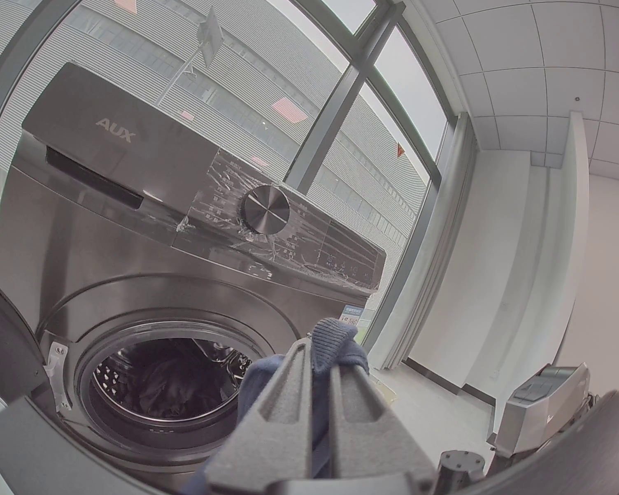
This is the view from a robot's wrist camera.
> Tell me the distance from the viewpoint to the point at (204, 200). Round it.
about 8 in
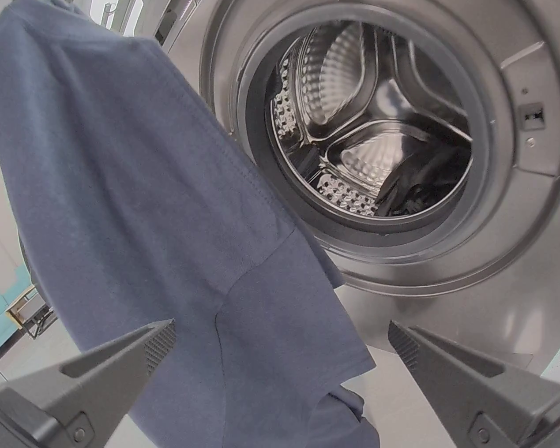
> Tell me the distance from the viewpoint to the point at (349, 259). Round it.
about 14 in
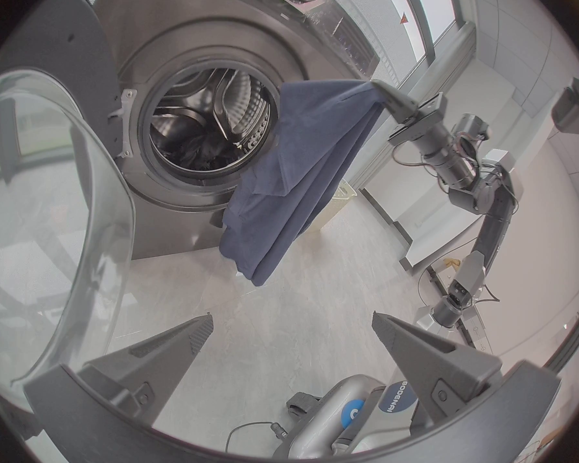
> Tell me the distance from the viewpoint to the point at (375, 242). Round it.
about 63 in
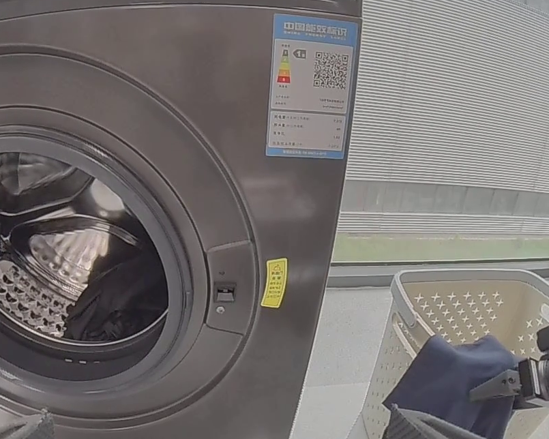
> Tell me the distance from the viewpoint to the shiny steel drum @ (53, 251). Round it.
about 23 in
